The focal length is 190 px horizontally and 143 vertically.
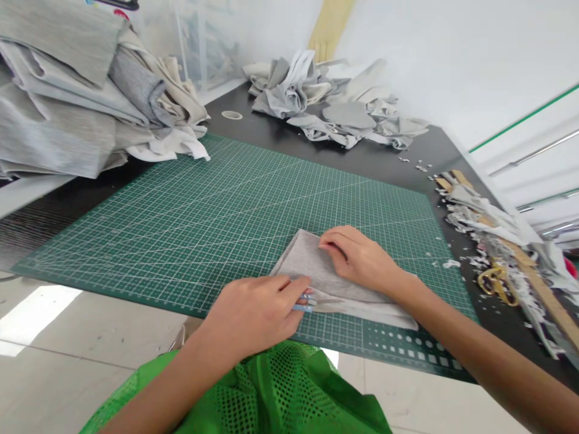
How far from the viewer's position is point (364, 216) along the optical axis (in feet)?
1.30

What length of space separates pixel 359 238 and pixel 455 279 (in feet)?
0.80

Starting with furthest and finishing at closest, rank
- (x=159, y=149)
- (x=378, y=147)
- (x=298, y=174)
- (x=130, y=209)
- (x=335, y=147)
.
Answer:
(x=378, y=147), (x=335, y=147), (x=298, y=174), (x=159, y=149), (x=130, y=209)

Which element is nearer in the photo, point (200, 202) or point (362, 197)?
point (200, 202)

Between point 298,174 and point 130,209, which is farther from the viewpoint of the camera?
point 298,174

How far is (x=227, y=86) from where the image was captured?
61.3 centimetres

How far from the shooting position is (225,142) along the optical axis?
16.72 inches

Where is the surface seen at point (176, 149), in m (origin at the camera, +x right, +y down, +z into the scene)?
(-0.233, -0.185, 0.361)

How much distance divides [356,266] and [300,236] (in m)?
0.09

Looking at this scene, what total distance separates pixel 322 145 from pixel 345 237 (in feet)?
1.48

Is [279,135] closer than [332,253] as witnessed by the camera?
No

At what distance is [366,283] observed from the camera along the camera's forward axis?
0.25 metres

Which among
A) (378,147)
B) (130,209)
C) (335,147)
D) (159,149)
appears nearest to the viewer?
(130,209)

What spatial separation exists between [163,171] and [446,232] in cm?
63.7

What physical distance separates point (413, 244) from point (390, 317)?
0.646ft

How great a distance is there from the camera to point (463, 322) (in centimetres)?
24.0

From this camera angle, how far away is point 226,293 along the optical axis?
0.644 feet

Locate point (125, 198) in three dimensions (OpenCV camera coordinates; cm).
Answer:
(-25.6, -3.9, 26.5)

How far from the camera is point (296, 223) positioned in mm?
330

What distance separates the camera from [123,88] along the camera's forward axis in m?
0.26

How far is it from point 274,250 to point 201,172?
0.799 ft

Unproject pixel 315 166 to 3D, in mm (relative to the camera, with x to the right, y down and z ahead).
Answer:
(61, -163, 462)

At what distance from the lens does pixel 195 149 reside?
350 millimetres
